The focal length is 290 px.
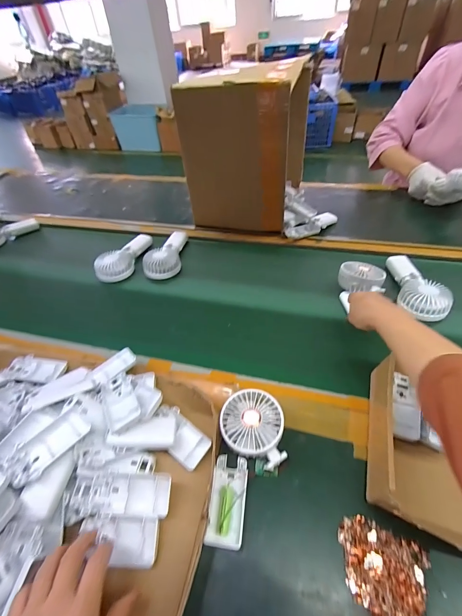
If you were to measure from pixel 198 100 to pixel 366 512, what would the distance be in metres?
0.78

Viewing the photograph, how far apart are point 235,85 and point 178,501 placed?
74.6 centimetres

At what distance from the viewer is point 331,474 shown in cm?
38.1

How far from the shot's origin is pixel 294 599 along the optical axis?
31.2 centimetres

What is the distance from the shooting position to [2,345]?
0.59 meters

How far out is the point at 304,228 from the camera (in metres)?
0.79

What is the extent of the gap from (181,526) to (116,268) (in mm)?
530

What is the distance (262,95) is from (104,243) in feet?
2.40

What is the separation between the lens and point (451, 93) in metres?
0.82

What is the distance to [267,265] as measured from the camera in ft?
2.41

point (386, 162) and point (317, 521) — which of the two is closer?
point (317, 521)

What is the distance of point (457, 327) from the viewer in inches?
24.73

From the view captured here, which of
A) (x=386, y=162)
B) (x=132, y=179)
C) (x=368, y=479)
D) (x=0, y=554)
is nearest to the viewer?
(x=0, y=554)

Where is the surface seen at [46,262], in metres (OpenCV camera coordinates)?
(-0.654, -0.160, 1.021)

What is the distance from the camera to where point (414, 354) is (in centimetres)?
31.9

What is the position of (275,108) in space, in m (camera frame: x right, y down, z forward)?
(0.092, -0.413, 0.594)

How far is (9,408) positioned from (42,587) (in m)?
0.24

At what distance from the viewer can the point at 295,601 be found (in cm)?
31.1

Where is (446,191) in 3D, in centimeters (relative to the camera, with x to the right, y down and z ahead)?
(58.2, -31.4, 77.5)

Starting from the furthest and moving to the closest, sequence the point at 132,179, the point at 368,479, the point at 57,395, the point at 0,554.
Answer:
the point at 132,179 → the point at 57,395 → the point at 368,479 → the point at 0,554

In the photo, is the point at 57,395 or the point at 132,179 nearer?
the point at 57,395

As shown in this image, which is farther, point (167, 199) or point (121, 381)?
point (167, 199)

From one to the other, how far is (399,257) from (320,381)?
333 millimetres
